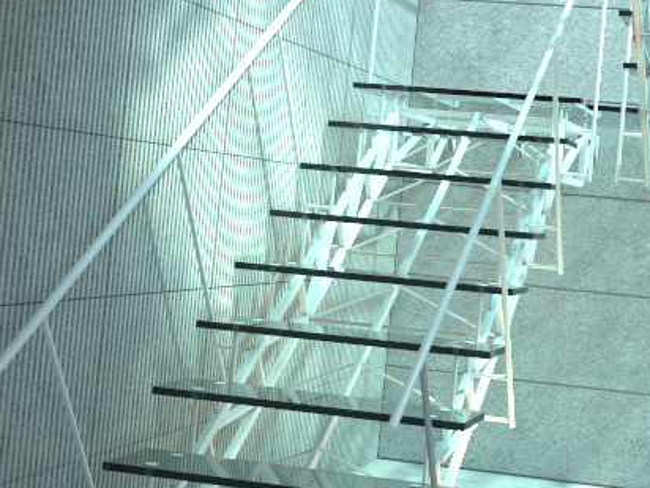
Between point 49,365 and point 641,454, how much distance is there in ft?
10.3

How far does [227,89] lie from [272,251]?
0.88 meters

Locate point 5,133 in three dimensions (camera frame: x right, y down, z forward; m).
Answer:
(-0.69, -0.24, 3.15)

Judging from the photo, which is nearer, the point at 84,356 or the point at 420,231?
the point at 84,356

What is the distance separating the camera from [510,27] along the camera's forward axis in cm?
597

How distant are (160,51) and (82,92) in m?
0.41

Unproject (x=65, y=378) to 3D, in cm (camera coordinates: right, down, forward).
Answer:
(-62, 32, 351)

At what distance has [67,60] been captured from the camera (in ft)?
11.0

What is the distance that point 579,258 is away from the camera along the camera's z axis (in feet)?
19.3

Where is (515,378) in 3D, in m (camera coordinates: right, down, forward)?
(0.81, 0.57, 5.97)

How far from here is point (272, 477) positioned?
11.3ft

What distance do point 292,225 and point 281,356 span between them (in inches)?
27.7

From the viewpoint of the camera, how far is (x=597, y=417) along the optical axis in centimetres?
585

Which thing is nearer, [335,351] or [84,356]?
[84,356]

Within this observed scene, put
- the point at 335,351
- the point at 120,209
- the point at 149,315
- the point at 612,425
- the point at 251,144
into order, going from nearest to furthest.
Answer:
the point at 120,209, the point at 149,315, the point at 251,144, the point at 335,351, the point at 612,425

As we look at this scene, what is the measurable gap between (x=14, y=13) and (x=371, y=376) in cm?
315

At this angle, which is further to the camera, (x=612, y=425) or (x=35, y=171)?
(x=612, y=425)

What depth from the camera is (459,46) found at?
19.8 feet

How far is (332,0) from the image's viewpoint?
5053 millimetres

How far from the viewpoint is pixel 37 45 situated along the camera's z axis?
10.6 ft

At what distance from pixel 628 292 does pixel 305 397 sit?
8.12ft

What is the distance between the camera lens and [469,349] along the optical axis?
3.70 m

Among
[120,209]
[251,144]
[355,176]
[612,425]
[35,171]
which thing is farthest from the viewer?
[612,425]
